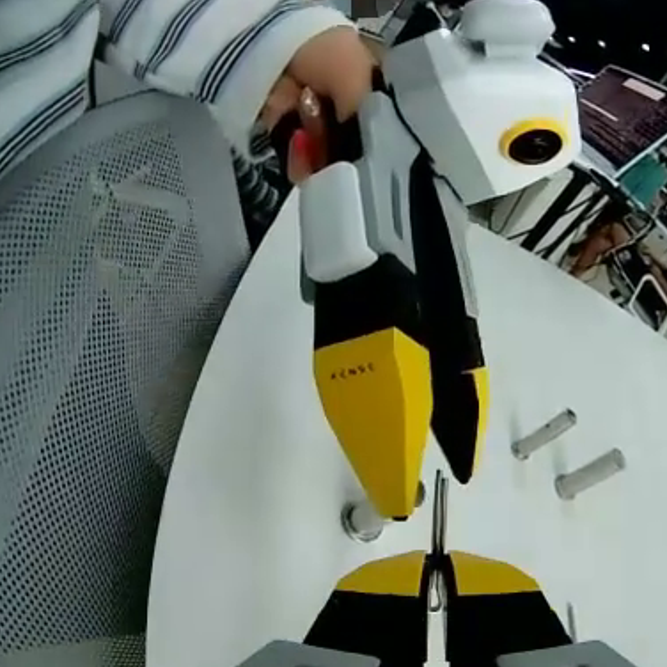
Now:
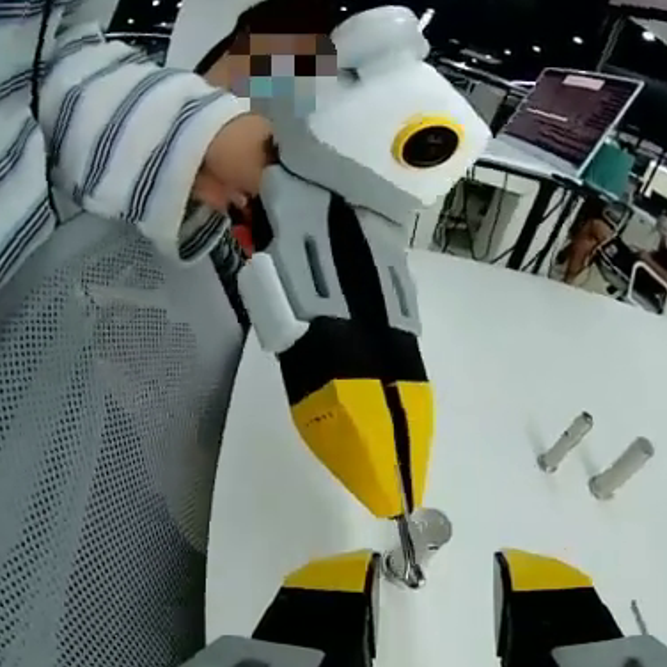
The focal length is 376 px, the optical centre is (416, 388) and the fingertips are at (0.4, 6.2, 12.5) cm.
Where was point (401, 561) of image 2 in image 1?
[367, 519]
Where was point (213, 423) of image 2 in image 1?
[200, 343]
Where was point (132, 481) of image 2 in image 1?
[109, 391]
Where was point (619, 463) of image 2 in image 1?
[589, 468]
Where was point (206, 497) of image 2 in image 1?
[178, 422]
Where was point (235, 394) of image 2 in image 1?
[226, 318]
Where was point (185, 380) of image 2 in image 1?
[181, 293]
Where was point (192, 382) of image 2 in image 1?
[187, 296]
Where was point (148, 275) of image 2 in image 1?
[167, 177]
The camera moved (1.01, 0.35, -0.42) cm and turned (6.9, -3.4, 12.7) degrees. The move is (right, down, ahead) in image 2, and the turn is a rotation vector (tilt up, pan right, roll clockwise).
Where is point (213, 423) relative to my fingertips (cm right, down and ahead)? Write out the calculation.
Same point in image 1: (200, 343)
Lens distortion: too large to triangulate
Depth by eye ≈ 26.3 cm
Right of the camera ≈ -15.9 cm
Down from the camera ≈ 2.7 cm
From the fingertips = (right, down, depth) - fingertips = (-15.9, 2.7, 26.3) - (0.4, 6.2, 12.5) = (-16.3, -3.5, 13.8) cm
If I closed now, would that point be between the fingertips? no
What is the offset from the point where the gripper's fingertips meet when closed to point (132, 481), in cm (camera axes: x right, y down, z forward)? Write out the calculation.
Same point in image 1: (109, 391)
Lens distortion: too large to triangulate
Depth by eye ≈ 17.3 cm
Right of the camera ≈ -17.1 cm
Down from the camera ≈ 5.6 cm
From the fingertips = (right, down, depth) - fingertips = (-17.1, 5.6, 17.3) - (0.4, 6.2, 12.5) = (-17.5, -0.6, 4.8) cm
If I closed now, would that point be between the fingertips? no
